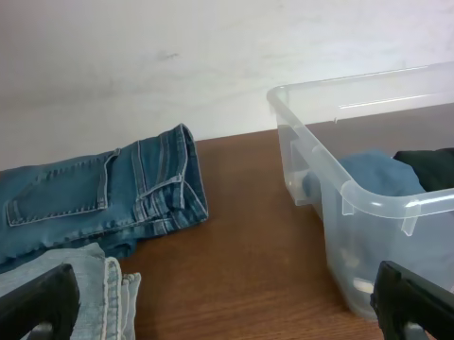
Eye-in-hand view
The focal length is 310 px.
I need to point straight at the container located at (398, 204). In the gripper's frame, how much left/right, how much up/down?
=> right 10.0cm and down 2.4cm
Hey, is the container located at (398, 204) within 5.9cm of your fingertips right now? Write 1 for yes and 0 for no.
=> 0
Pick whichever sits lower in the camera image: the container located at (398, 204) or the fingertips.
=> the fingertips
